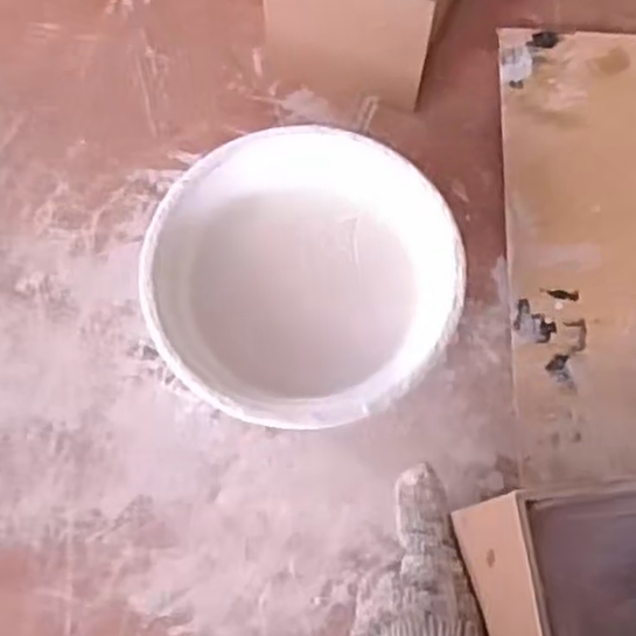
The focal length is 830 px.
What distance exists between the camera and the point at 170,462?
482 millimetres

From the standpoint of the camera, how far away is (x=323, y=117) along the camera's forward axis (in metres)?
0.546

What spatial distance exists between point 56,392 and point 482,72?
1.124 feet

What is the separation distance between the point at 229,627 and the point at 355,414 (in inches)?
5.33

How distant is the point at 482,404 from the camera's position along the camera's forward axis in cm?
49.0

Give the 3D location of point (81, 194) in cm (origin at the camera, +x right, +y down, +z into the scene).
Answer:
(-14.9, -7.9, 52.8)

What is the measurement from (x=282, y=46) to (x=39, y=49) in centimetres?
16.6

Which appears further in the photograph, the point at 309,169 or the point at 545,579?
the point at 309,169

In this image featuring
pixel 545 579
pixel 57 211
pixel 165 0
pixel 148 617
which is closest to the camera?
pixel 545 579

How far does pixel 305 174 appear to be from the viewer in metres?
0.480

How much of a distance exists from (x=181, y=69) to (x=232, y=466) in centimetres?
26.8

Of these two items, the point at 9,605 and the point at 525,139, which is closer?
the point at 9,605

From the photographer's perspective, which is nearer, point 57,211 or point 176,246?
point 176,246

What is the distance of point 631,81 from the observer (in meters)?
0.539

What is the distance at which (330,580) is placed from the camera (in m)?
0.464

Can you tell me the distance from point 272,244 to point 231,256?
24mm

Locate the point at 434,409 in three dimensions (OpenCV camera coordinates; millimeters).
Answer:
(69, 53, 489)

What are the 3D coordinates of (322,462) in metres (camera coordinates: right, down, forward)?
(0.003, 0.082, 0.479)

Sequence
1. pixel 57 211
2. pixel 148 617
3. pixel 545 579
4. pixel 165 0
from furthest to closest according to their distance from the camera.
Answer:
pixel 165 0 > pixel 57 211 > pixel 148 617 > pixel 545 579

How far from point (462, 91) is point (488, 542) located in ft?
1.011

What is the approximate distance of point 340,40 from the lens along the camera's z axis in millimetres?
505

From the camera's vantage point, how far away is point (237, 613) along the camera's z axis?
45.9 centimetres

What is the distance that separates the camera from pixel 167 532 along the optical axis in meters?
0.473
